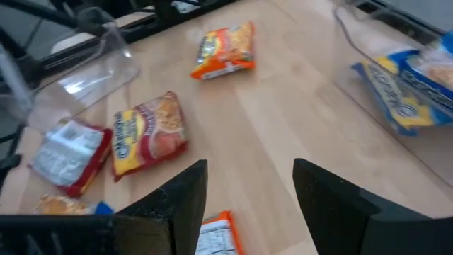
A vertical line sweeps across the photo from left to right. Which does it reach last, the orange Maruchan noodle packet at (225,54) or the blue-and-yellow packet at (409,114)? the blue-and-yellow packet
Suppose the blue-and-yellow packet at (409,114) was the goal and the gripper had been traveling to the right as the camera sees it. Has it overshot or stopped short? stopped short
